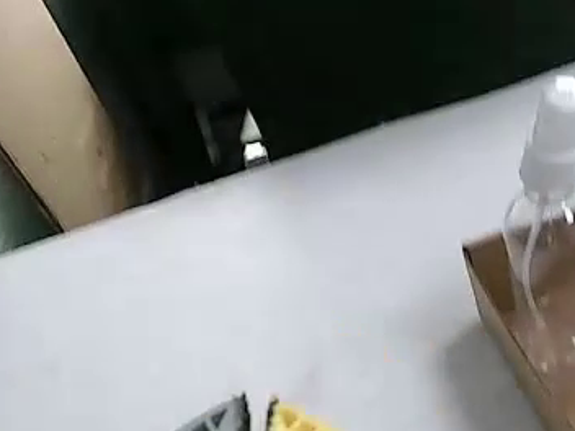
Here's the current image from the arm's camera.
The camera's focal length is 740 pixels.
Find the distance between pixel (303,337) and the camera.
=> 41.4 cm
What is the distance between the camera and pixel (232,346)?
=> 42.7 cm
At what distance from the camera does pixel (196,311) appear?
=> 46.4 cm
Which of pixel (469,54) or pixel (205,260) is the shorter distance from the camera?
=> pixel (205,260)
